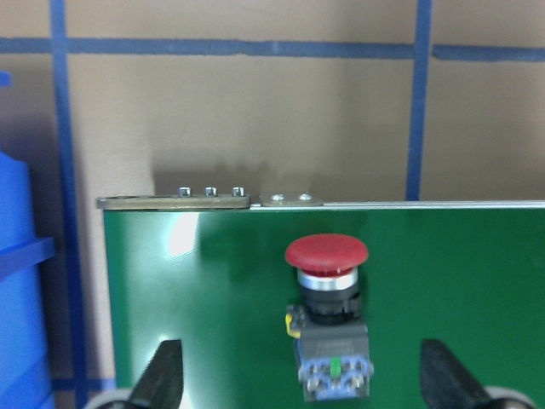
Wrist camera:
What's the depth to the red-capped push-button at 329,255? The depth is 19.7 centimetres.
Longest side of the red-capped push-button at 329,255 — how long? Probably 4.2 centimetres.
